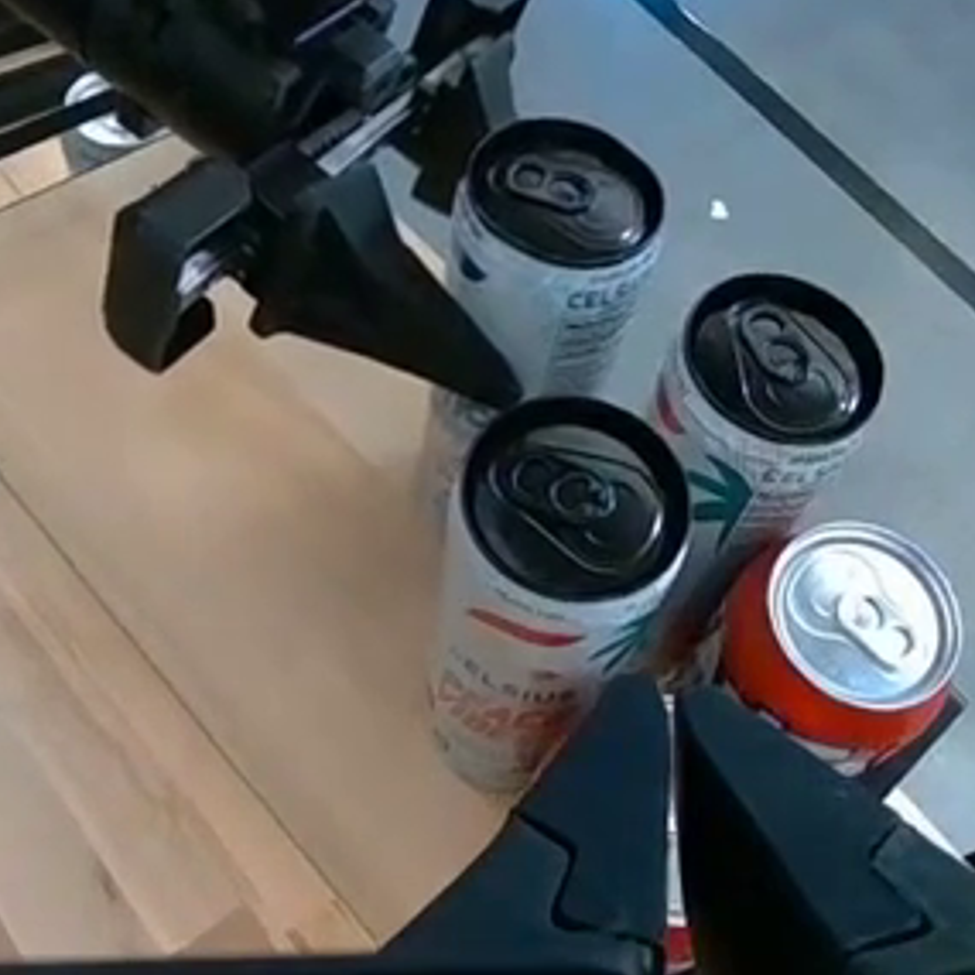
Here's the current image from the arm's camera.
Q1. How wide does the can at pixel (573, 494) measure (millimeters)? No need to be exact.
A1. 52 mm

Q2. What's the distance to the can at pixel (573, 494) from the camera position (millimeters)? No need to be exact.
A2. 258 mm

